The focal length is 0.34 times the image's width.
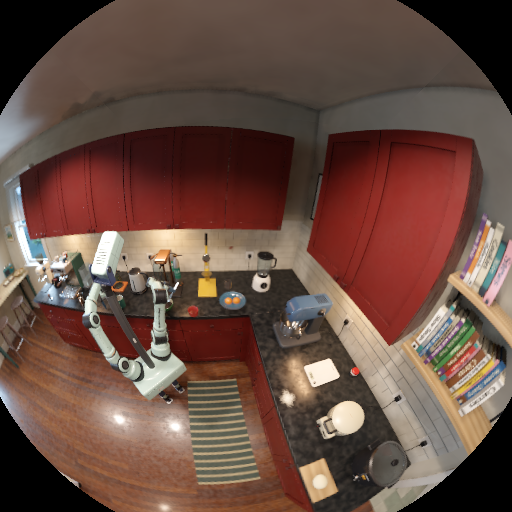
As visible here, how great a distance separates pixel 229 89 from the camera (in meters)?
1.016

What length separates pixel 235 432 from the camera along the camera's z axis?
3.494 feet

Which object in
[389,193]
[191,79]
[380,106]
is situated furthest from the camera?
[191,79]

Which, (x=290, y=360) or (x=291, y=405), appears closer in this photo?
(x=291, y=405)

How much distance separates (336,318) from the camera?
127.2cm

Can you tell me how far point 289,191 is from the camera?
5.373 feet

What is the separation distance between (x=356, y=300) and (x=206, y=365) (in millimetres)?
1820

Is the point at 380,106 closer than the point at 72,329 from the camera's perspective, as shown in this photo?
Yes

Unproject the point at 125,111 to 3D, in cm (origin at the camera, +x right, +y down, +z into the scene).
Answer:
(-117.0, -129.5, 87.6)

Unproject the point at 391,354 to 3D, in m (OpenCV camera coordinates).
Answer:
(0.800, 0.582, 0.706)

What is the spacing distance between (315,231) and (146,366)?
1401 millimetres

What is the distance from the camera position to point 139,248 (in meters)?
1.555

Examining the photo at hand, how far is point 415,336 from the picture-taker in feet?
1.651

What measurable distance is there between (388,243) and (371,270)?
14.1 cm

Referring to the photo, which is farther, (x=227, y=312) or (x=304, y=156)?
(x=304, y=156)

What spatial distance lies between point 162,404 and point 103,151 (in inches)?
92.60

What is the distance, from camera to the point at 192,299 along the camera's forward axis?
1.451 m

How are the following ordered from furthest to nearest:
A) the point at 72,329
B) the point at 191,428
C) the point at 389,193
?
the point at 72,329, the point at 191,428, the point at 389,193

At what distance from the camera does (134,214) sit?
1.109 meters

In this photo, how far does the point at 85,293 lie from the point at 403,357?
8.657 ft

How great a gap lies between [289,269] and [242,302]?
82.5 cm

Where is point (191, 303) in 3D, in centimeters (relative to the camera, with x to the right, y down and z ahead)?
(-55.4, 40.8, 140.7)

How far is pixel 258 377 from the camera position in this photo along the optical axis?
4.050 feet
